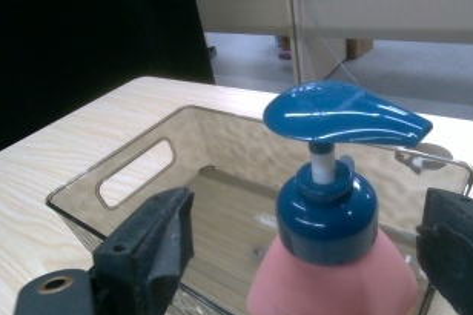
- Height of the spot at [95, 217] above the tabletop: 39mm
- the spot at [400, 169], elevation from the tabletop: 59mm
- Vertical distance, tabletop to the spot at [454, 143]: 0mm
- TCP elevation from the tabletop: 142mm
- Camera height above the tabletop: 220mm
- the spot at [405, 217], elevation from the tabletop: 15mm
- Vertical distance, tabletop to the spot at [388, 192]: 34mm
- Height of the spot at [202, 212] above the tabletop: 0mm
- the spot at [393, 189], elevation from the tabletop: 38mm
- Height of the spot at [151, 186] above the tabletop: 27mm
